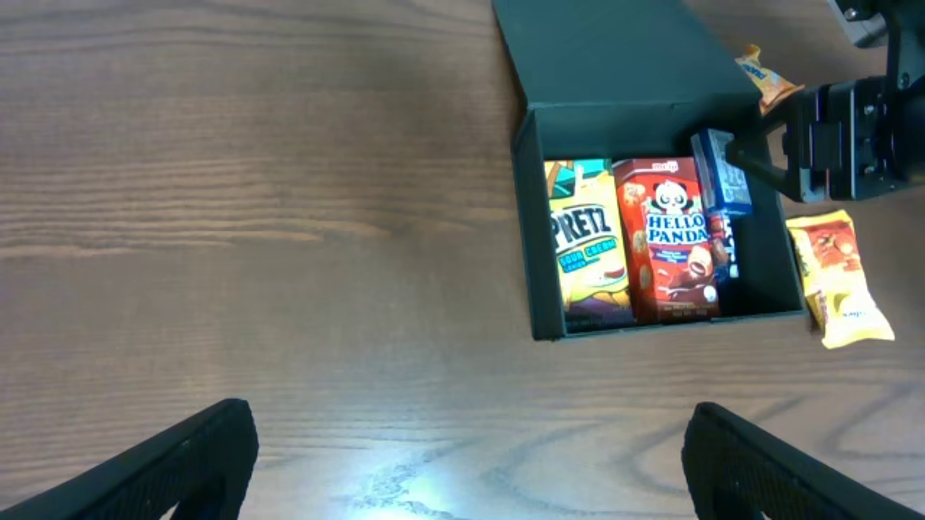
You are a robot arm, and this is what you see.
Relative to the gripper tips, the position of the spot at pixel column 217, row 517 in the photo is lower.
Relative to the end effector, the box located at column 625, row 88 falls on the right.
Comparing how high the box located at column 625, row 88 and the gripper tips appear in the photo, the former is higher.
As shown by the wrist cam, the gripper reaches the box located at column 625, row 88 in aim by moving up.
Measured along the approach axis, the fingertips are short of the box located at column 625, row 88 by 33.9 cm.
